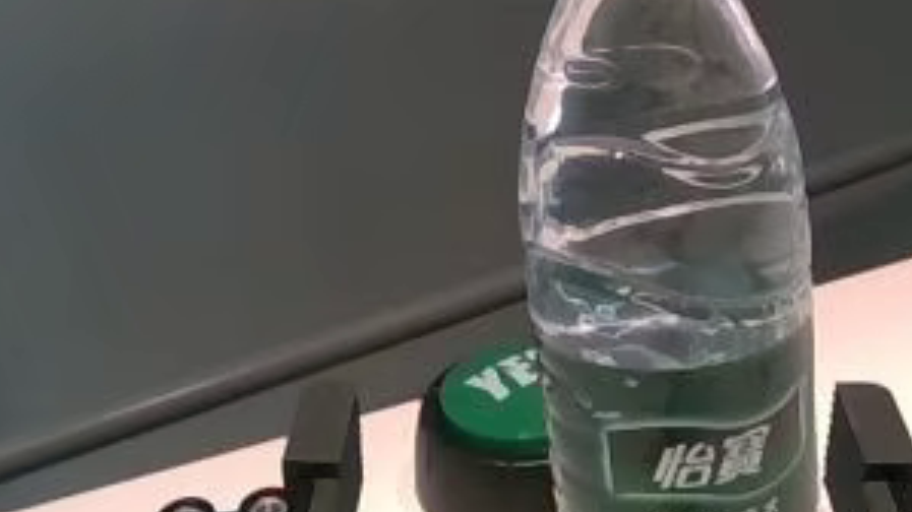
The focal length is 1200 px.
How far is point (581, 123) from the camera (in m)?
0.244
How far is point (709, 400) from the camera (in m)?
0.246
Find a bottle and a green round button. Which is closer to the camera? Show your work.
Bottle: pixel (660, 153), depth ≈ 23.6 cm
Green round button: pixel (492, 391), depth ≈ 39.7 cm
Depths: 23.6 < 39.7
Closer: bottle
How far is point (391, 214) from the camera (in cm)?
100.8
